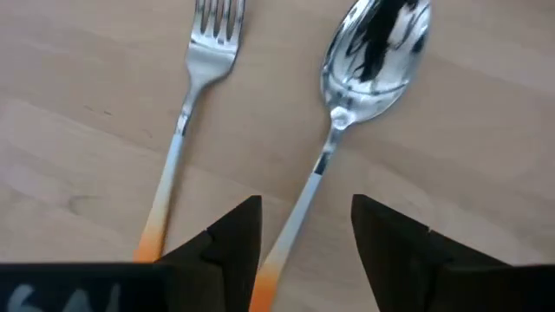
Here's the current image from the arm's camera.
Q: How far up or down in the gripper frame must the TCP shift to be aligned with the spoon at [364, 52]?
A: Up 5.6 centimetres.
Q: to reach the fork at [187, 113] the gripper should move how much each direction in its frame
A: Left 5.7 centimetres / up 2.7 centimetres / forward 4.5 centimetres.
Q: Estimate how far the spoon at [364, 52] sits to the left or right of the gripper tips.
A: Right 2.7 centimetres.
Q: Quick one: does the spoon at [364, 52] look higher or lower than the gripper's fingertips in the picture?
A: Higher.
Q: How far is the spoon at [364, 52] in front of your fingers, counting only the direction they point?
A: 3.6 centimetres.
